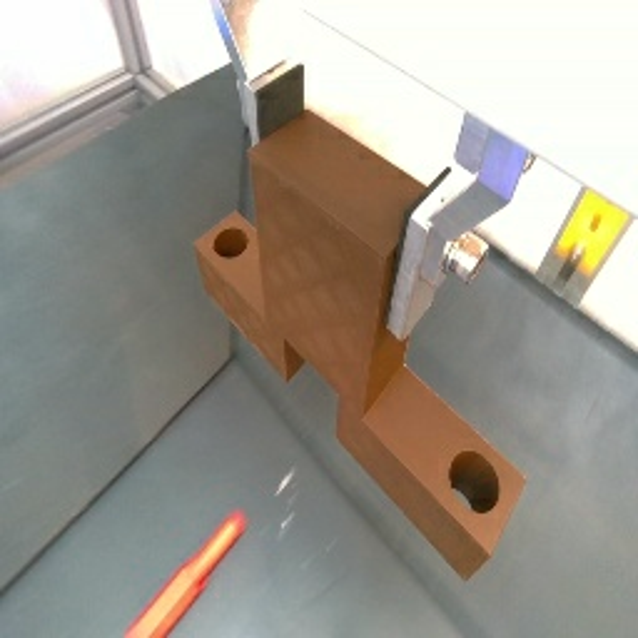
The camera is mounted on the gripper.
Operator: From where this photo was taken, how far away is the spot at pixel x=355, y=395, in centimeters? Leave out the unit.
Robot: 16.8
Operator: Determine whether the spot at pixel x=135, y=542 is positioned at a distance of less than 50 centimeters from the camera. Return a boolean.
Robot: true
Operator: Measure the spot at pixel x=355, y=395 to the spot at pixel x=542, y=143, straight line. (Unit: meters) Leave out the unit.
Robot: 0.114
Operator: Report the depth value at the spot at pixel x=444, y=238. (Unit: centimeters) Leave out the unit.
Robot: 10.8
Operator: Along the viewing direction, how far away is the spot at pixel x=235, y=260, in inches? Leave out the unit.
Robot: 8.8
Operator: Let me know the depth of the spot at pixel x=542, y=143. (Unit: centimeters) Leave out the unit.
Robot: 6.6
